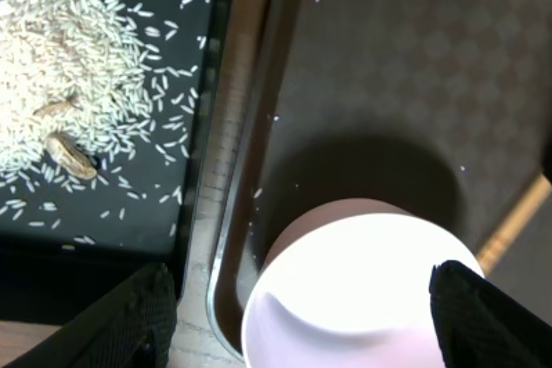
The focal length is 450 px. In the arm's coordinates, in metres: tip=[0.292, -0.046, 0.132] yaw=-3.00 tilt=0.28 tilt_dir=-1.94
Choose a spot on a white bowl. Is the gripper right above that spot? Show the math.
White bowl: at (338, 314)
Going straight down, the gripper lands at: (260, 135)
Offset right in the image ≈ 0.043 m
Offset up in the image ≈ -0.107 m
Image right, in the arm's axes = (cos(yaw), sin(yaw)) = (cos(-3.00), sin(-3.00)) = (-0.990, -0.141)
Image up, in the arm's axes = (-sin(yaw), cos(yaw)) = (0.141, -0.990)
Move = offset right × image right + offset up × image up = 0.043 × (-0.990, -0.141) + (-0.107) × (0.141, -0.990) = (-0.058, 0.100) m
Goal = tip + move = (0.292, -0.046) + (-0.058, 0.100) = (0.234, 0.054) m
Distance to move = √((-0.058)² + 0.100²) = 0.116 m
Lined up (within 0.02 m)? 0.116 ≥ 0.02, so no
